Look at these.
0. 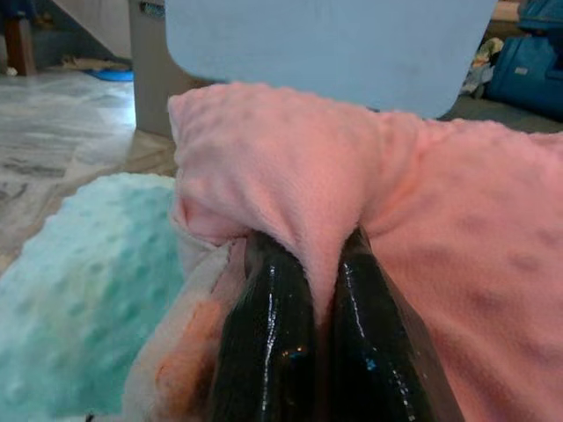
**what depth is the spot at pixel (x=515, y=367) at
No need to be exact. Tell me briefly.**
8 cm, roughly.

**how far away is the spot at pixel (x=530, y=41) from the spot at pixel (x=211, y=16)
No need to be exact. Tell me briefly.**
Approximately 106 cm.

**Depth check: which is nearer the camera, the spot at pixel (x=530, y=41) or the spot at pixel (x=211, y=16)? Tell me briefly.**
The spot at pixel (x=211, y=16) is closest.

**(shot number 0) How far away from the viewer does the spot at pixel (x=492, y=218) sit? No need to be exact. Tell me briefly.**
11 cm or so.

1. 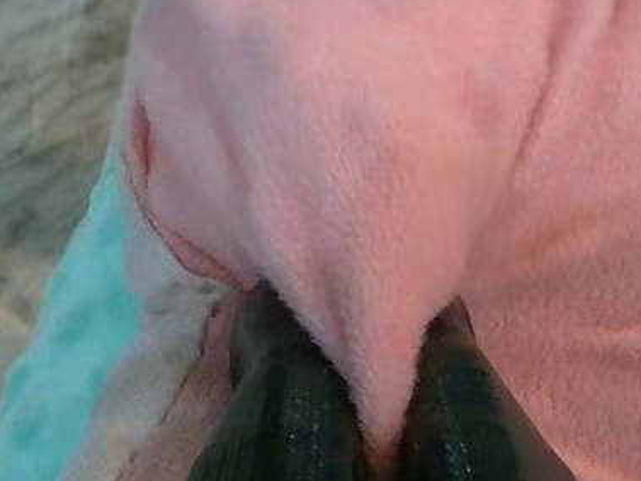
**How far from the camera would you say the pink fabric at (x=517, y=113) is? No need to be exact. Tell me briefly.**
Its depth is about 10 cm.

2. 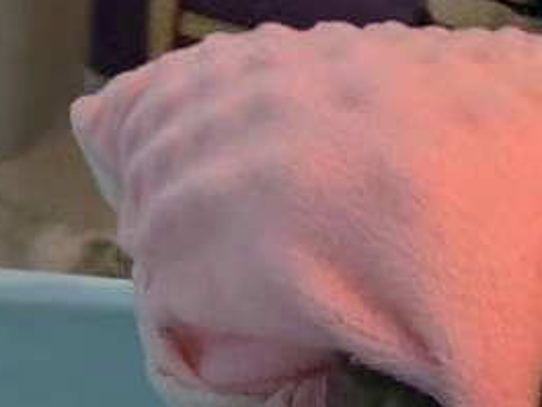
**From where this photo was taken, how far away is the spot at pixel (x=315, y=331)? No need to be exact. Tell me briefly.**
9 cm from the camera.

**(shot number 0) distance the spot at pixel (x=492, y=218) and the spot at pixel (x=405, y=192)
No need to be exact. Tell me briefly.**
Approximately 3 cm.

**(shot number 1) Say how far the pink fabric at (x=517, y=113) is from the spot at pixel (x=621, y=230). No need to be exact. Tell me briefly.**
roughly 2 cm

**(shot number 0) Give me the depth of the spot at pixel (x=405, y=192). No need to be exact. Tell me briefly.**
I'd say 12 cm.

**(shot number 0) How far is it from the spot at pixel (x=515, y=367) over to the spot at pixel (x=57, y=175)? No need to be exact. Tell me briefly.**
Roughly 123 cm in a straight line.

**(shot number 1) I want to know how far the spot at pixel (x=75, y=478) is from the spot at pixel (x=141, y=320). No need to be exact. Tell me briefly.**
It comes to 3 cm.

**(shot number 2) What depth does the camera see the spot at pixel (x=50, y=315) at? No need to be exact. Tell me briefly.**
36 cm or so.

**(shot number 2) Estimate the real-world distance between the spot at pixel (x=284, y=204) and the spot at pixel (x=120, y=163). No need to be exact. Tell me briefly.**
Looks like 8 cm.

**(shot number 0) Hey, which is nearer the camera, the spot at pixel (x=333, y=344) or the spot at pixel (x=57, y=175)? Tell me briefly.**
Looks like the spot at pixel (x=333, y=344).

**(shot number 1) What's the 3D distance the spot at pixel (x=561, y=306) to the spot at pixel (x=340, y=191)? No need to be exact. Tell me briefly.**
Close to 4 cm.

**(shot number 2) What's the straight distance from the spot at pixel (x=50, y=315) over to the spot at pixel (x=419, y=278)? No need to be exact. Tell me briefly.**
Best guess: 31 cm.

